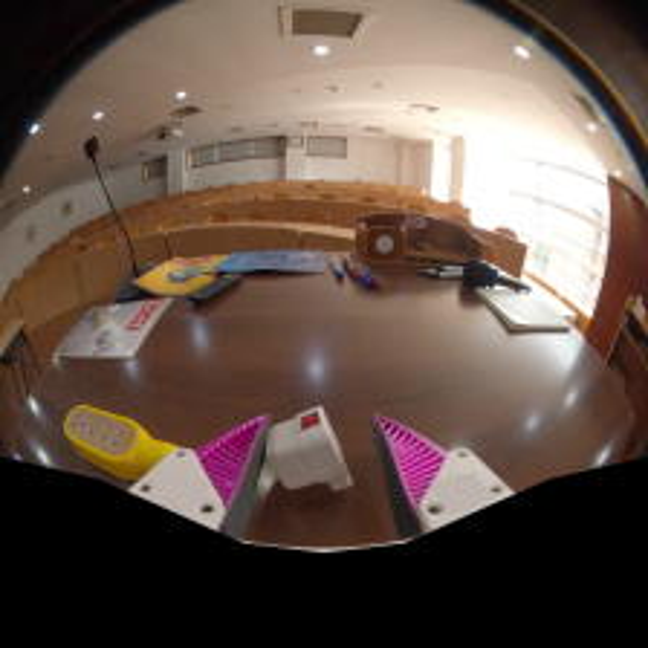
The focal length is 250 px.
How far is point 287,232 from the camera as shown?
6.418ft

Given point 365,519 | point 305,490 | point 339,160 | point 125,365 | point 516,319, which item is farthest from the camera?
point 339,160

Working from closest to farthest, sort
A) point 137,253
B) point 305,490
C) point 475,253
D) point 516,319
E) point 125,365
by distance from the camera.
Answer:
point 305,490
point 125,365
point 516,319
point 475,253
point 137,253

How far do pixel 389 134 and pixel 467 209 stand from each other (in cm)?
337.8

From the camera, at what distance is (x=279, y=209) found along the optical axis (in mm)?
3063

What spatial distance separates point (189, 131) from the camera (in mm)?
3341

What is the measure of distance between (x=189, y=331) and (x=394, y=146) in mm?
7680

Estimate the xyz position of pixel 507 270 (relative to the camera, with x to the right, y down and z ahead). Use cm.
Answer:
(192.1, -55.1, 209.2)

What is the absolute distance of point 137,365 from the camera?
29.7 centimetres

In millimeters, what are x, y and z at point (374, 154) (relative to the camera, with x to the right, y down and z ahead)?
(1415, -4747, 5888)

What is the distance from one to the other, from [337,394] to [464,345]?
0.23m

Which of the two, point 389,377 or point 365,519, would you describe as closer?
point 365,519

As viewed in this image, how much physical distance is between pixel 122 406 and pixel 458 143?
6378 millimetres

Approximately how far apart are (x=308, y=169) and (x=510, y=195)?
5245 mm

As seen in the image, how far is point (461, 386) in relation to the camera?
0.28 m

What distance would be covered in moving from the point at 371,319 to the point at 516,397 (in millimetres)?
270

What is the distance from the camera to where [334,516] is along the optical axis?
0.16 meters

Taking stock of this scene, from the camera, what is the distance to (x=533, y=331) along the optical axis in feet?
1.31

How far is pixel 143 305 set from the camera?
1.481 ft

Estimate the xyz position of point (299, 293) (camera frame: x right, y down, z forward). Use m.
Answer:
(-0.051, -0.060, 0.509)

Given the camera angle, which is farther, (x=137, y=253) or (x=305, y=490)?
(x=137, y=253)

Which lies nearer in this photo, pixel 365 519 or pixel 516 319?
pixel 365 519

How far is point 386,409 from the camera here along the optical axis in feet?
0.85
